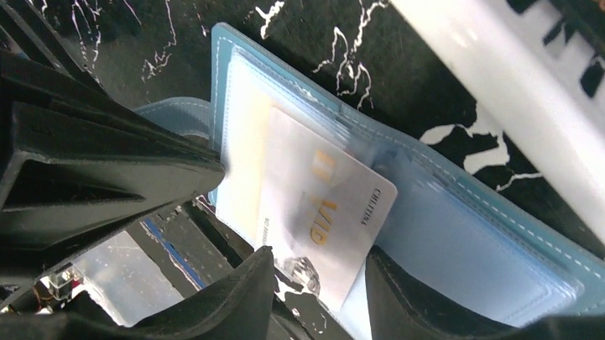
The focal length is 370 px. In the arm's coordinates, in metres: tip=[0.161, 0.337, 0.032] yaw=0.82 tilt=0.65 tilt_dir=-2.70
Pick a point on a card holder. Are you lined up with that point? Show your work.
Card holder: at (462, 239)
Spot straight below the gripper: (326, 244)
Error right in the image ≈ 0.050 m
Error up in the image ≈ 0.020 m
Image right, in the arm's axes = (cos(yaw), sin(yaw)) = (cos(0.82), sin(0.82)) = (0.682, 0.731)
Image up, in the arm's axes = (-sin(yaw), cos(yaw)) = (-0.731, 0.682)
Move = error right × image right + error up × image up = 0.050 × (0.682, 0.731) + 0.020 × (-0.731, 0.682) = (0.019, 0.050) m
Target = tip + move = (0.161, 0.337) + (0.019, 0.050) = (0.180, 0.387) m
Distance to move = √(0.019² + 0.050²) = 0.053 m
Lined up (within 0.02 m)? 0.053 ≥ 0.02, so no
